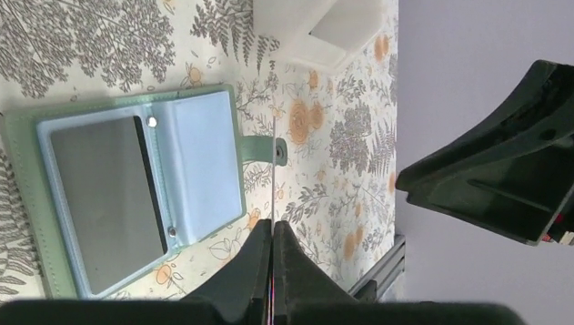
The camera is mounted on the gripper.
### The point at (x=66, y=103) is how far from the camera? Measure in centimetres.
19 centimetres

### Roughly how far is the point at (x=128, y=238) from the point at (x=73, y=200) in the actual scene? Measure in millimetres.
39 millimetres

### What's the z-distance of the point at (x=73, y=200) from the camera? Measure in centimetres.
19 centimetres

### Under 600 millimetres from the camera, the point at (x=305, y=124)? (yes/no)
Yes

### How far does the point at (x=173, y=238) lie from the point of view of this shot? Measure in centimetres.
25 centimetres

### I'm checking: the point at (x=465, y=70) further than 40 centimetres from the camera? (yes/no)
Yes

